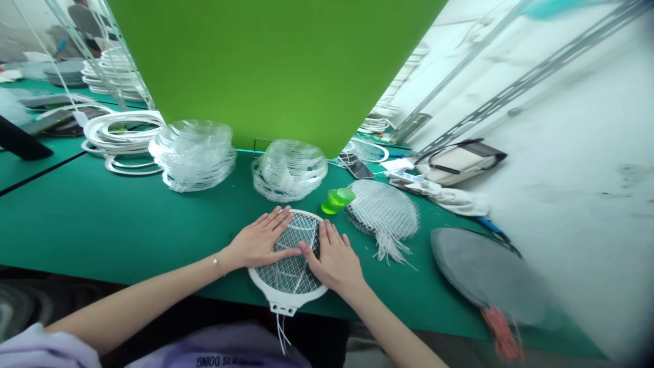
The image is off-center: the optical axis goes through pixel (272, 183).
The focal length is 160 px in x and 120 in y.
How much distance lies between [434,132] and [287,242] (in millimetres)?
945

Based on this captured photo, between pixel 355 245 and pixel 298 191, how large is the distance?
0.22 metres

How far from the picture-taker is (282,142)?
0.49 meters

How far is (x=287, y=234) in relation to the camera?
1.180ft

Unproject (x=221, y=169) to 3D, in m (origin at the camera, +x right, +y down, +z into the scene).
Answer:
(-0.144, -0.054, 0.453)

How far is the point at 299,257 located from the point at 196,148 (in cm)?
39.6

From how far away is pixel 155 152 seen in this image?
0.35 meters

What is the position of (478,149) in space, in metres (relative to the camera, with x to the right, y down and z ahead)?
(0.646, -0.141, 0.498)

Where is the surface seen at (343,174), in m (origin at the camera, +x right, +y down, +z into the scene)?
(0.254, -0.043, 0.567)

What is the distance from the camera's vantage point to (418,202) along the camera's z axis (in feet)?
1.67

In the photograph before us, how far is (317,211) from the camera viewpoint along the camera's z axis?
17.15 inches

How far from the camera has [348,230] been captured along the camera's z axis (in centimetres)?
40.5

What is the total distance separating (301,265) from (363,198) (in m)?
0.29

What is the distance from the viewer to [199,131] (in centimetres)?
46.2

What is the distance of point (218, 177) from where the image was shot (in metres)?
0.45

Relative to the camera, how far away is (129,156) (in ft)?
1.66
